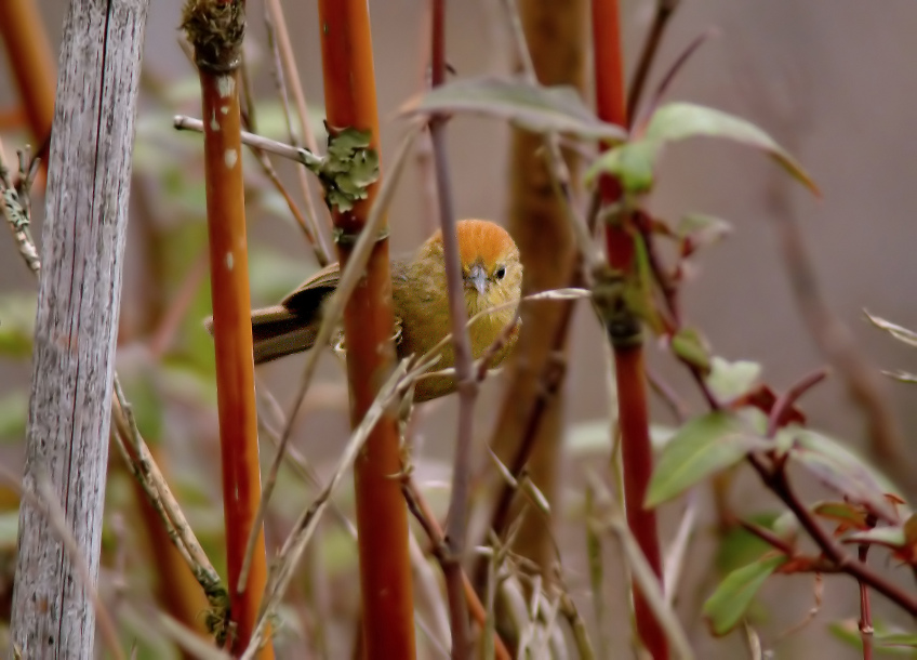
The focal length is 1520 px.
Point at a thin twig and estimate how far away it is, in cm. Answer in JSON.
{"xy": [330, 326], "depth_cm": 35.7}
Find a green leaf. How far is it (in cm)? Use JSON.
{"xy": [679, 129], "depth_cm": 33.8}
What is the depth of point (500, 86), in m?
0.335
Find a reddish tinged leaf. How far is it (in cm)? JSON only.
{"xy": [842, 472], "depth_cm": 35.7}
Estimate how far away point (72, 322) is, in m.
0.383
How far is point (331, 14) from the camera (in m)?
0.384
